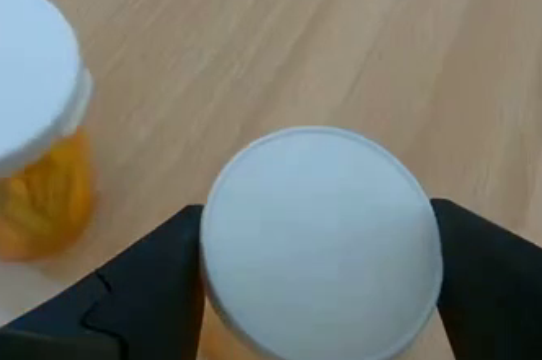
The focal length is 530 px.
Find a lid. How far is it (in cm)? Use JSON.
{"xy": [319, 223], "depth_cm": 9.2}
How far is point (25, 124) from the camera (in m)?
0.089
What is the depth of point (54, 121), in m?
0.091
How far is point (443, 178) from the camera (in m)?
0.175
